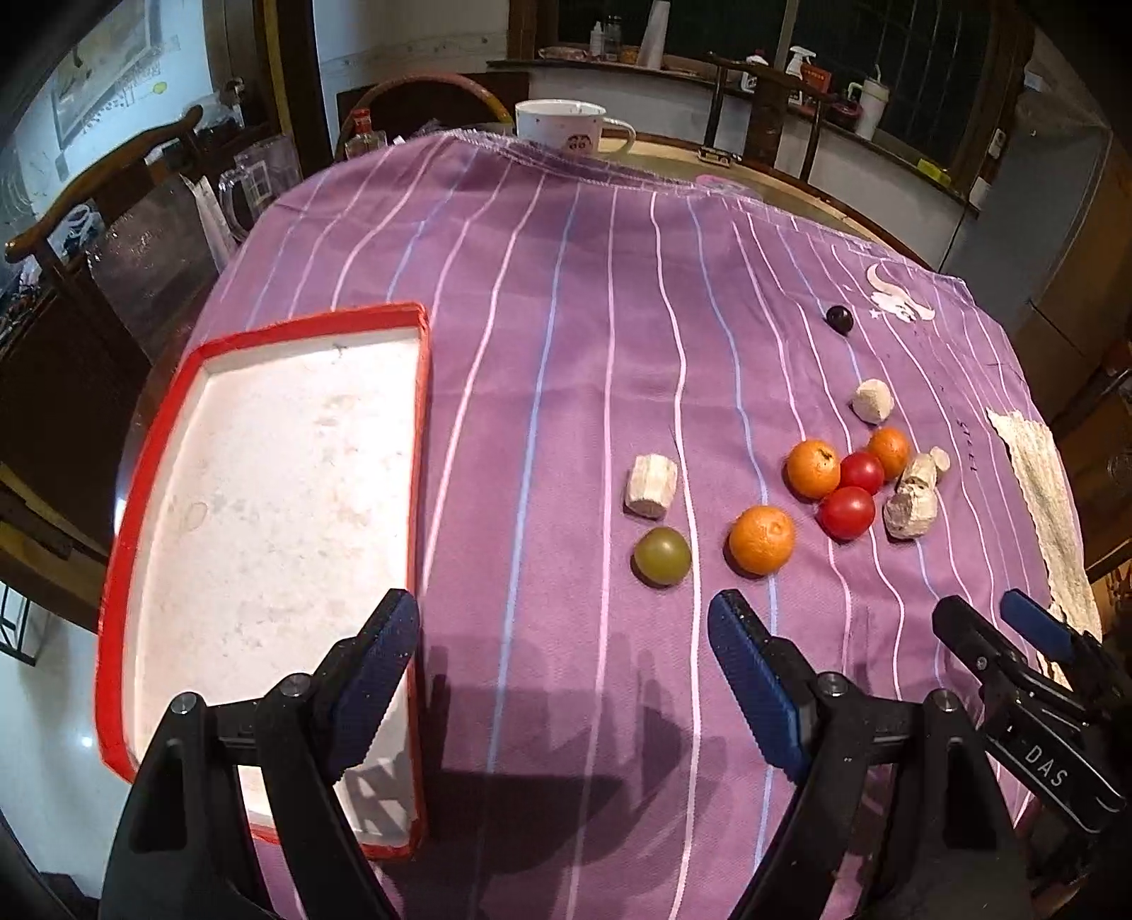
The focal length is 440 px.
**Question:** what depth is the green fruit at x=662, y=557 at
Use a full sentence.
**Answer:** Looking through the camera, the green fruit at x=662, y=557 is about 7.4 inches away.

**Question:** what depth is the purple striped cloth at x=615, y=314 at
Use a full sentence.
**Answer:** Looking through the camera, the purple striped cloth at x=615, y=314 is about 11.6 inches away.

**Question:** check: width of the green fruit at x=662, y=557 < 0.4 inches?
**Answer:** no

